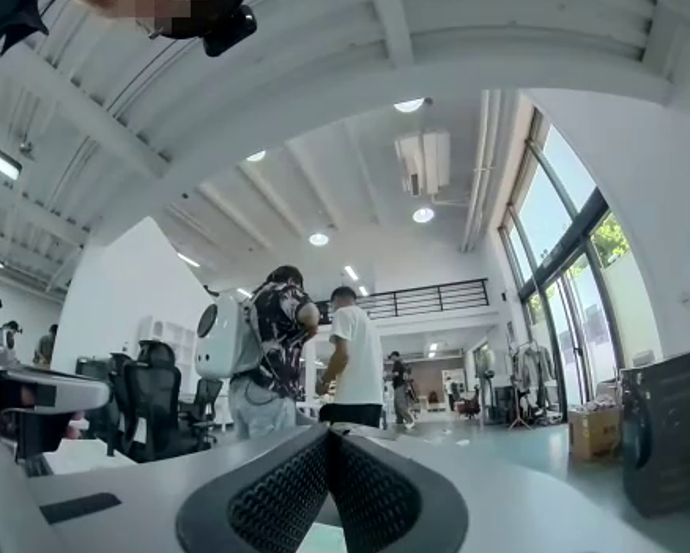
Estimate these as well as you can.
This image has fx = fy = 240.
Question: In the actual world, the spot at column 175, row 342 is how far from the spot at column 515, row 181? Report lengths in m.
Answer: The Euclidean distance from the spot at column 175, row 342 to the spot at column 515, row 181 measures 6.86 m.

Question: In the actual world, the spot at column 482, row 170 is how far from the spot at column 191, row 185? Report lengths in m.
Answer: The Euclidean distance from the spot at column 482, row 170 to the spot at column 191, row 185 measures 4.85 m.

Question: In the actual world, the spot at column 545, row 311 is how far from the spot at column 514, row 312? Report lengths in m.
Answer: The Euclidean distance from the spot at column 545, row 311 to the spot at column 514, row 312 measures 0.96 m.

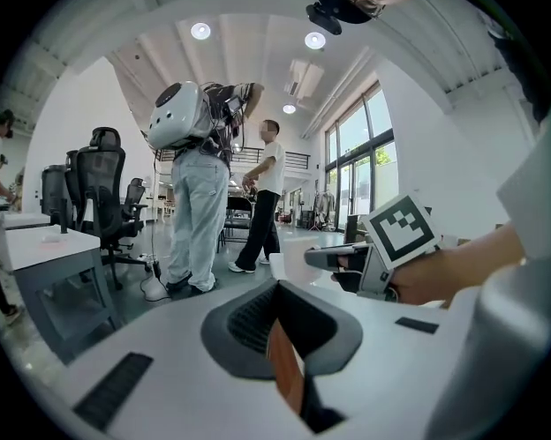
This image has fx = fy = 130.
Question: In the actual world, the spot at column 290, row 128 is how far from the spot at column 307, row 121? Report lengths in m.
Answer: The Euclidean distance from the spot at column 290, row 128 to the spot at column 307, row 121 measures 0.87 m.

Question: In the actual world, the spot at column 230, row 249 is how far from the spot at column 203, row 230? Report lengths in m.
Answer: The Euclidean distance from the spot at column 230, row 249 to the spot at column 203, row 230 measures 1.30 m.

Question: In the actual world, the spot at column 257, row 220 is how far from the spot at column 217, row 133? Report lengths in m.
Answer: The Euclidean distance from the spot at column 257, row 220 to the spot at column 217, row 133 measures 0.80 m.

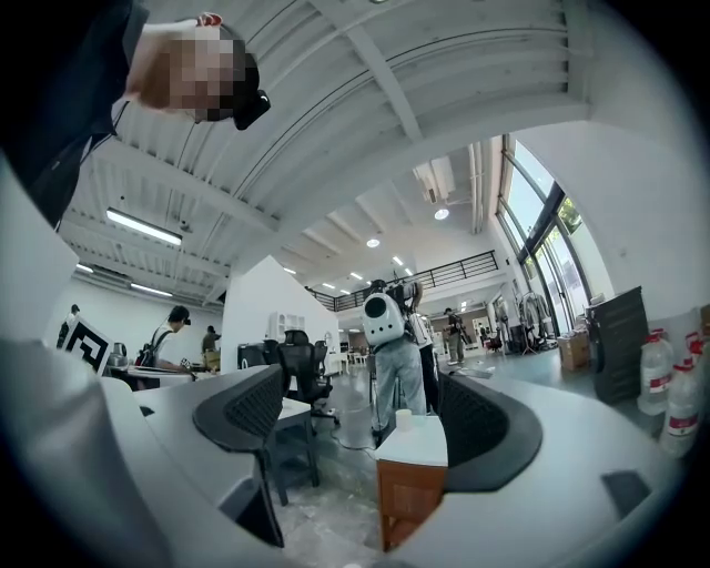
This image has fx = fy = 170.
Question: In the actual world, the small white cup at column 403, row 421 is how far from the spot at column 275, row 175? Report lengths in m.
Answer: The Euclidean distance from the small white cup at column 403, row 421 to the spot at column 275, row 175 measures 2.18 m.

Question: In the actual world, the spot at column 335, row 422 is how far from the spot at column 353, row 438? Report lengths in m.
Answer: The Euclidean distance from the spot at column 335, row 422 to the spot at column 353, row 438 measures 0.44 m.

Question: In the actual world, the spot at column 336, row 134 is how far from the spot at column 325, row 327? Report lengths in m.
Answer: The Euclidean distance from the spot at column 336, row 134 to the spot at column 325, row 327 measures 5.18 m.

